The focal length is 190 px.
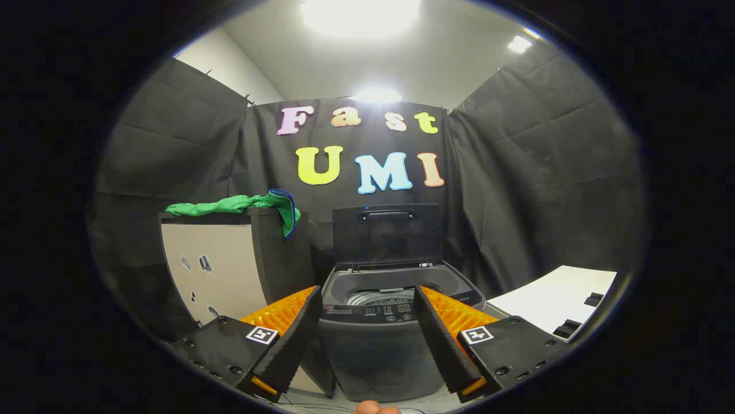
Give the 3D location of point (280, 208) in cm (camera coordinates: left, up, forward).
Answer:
(20.9, 1.8, 39.7)

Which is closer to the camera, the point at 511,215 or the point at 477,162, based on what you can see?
the point at 511,215

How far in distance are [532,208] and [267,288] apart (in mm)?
1188

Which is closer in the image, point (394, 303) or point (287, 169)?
point (394, 303)

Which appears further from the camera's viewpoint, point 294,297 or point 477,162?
point 477,162

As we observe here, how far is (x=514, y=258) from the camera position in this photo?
0.81 m

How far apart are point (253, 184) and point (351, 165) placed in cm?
68.0

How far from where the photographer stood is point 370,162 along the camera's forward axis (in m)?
1.22

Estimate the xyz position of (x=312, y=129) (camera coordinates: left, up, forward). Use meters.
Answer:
(0.440, 0.731, 1.221)

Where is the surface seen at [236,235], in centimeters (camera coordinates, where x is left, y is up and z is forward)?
(26.7, -4.6, 30.1)

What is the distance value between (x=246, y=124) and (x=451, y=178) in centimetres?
164.9

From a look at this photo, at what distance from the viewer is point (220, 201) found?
27.8cm

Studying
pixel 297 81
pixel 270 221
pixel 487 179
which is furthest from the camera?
pixel 297 81

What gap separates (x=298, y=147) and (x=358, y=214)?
3.039 ft

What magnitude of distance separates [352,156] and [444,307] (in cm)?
124.9

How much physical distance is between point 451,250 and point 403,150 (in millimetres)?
890

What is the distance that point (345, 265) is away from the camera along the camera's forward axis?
0.60 metres

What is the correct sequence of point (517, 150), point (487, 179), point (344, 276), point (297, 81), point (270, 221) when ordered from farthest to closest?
point (297, 81), point (487, 179), point (517, 150), point (344, 276), point (270, 221)

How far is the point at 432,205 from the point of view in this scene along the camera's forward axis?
0.61 meters

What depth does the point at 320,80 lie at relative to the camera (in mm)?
1830

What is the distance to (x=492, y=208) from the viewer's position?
3.220ft

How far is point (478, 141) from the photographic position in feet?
3.60

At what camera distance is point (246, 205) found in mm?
299
